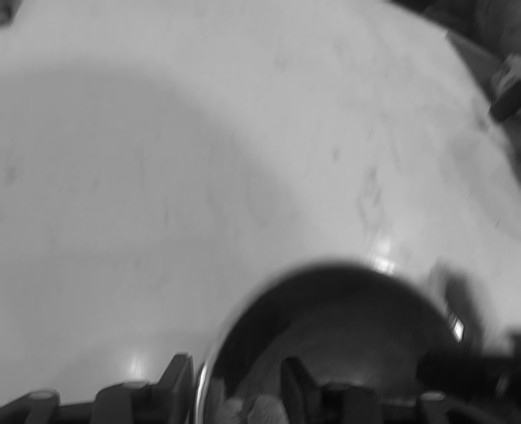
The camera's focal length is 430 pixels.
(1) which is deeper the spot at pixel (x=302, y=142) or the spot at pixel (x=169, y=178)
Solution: spot at pixel (x=302, y=142)
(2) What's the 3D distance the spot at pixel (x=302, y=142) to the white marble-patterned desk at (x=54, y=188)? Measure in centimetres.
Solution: 16.3
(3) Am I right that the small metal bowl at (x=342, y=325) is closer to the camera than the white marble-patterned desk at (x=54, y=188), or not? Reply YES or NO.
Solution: YES.
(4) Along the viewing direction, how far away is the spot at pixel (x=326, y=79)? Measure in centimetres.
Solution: 34.7
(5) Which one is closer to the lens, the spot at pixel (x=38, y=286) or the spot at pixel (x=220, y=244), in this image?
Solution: spot at pixel (x=38, y=286)
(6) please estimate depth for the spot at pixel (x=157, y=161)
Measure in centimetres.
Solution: 23.7
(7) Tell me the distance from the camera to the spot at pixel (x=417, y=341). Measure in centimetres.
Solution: 15.4
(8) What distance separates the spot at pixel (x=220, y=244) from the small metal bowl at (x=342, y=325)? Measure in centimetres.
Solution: 8.8
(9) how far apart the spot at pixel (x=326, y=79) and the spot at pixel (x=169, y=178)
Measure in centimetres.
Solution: 18.1
